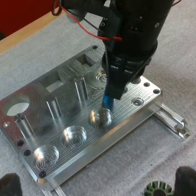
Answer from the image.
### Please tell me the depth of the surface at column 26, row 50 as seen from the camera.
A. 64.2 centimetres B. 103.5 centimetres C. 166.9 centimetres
A. 64.2 centimetres

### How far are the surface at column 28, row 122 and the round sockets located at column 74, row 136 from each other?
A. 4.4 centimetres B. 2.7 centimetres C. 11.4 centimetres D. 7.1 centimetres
D. 7.1 centimetres

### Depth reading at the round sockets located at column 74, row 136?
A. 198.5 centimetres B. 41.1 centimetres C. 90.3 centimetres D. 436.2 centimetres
B. 41.1 centimetres

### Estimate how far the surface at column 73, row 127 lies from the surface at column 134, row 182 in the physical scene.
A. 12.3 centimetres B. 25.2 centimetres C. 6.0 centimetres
A. 12.3 centimetres

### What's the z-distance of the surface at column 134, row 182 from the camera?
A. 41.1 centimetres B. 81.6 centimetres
A. 41.1 centimetres

